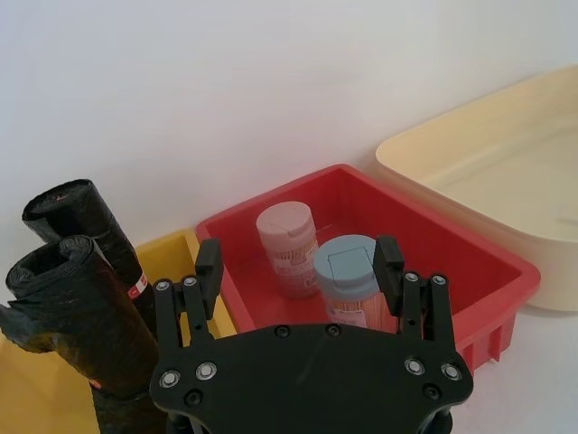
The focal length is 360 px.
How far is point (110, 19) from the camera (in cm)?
27.6
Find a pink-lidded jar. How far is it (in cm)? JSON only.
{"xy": [285, 226], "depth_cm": 31.5}
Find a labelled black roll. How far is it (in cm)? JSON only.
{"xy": [70, 309], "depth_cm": 17.3}
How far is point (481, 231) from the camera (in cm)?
28.2
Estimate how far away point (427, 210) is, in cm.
31.0
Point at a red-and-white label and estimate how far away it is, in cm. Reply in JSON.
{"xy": [139, 285], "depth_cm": 29.7}
